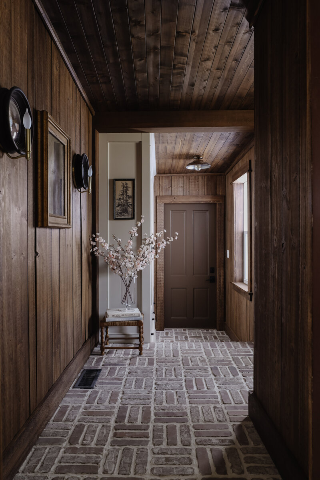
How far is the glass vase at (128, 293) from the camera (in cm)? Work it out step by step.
Edges: (134, 276), (126, 310)
Real size ≈ 38.9 cm
Size in pixels = √((134 − 126)² + (310 − 276)²) = 35 px
Focal length ≈ 320 px
Depth = focal length × real size / size in pixels = 320 × 38.9 / 35 = 355.7 cm
